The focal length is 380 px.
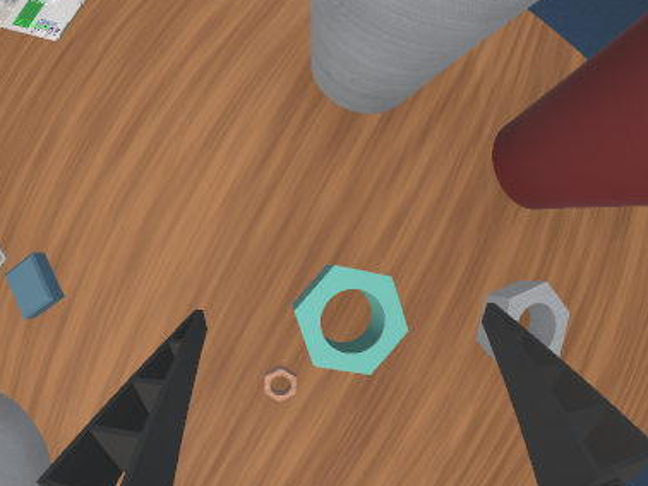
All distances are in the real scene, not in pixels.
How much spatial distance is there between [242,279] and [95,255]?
0.221ft

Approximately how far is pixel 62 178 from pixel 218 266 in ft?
0.283

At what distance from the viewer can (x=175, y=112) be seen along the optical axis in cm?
15.2

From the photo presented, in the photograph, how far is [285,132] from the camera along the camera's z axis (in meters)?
0.158

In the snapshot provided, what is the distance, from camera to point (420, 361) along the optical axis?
162 millimetres

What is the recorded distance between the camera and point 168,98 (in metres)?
0.152

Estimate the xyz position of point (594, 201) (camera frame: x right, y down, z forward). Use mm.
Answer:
(104, -16, 120)

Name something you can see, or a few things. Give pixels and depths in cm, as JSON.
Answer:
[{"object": "nut", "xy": [371, 339], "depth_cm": 14.5}, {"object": "block", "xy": [35, 284], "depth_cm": 12.8}]

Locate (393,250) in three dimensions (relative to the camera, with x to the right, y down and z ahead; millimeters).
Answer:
(30, 3, 162)

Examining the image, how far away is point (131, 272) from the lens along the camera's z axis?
0.482 ft

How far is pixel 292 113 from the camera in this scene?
15.9 cm

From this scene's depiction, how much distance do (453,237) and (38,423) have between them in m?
0.223

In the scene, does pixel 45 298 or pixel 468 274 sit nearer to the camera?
pixel 45 298

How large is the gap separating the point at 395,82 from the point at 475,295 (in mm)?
102

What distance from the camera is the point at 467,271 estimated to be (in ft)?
0.547

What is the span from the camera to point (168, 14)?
15.3 centimetres
